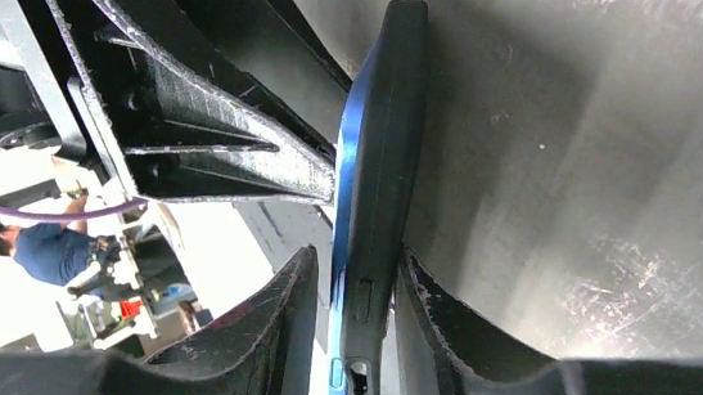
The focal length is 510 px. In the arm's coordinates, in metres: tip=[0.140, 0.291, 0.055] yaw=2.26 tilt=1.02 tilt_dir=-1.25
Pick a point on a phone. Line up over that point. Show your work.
Phone: at (350, 198)
Spot straight below the gripper: (469, 208)
Offset right in the picture: about 0.005 m (measured parallel to the ground, though from here the point appears left of the landing spot)
Offset up in the picture: about 0.025 m
Picture right, in the arm's axes = (cos(yaw), sin(yaw)) = (cos(2.26), sin(2.26)) = (-0.636, 0.772)
Picture up, in the arm's axes = (-sin(yaw), cos(yaw)) = (-0.772, -0.636)
Move = offset right * picture right + offset up * picture up = 0.005 * (-0.636, 0.772) + 0.025 * (-0.772, -0.636) = (-0.022, -0.012) m
Target = tip + move = (0.140, 0.291) + (-0.022, -0.012) = (0.118, 0.279) m
Distance to move = sqrt((-0.022)^2 + (-0.012)^2) = 0.025 m
Lined up to begin with (within 0.02 m)? 0.025 >= 0.02, so no
